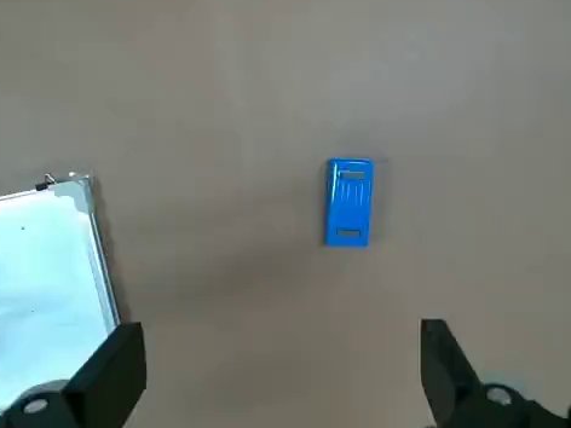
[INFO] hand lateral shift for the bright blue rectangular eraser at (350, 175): Right: 5.2 centimeters
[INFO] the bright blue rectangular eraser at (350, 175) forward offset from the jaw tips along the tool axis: 40.9 centimeters
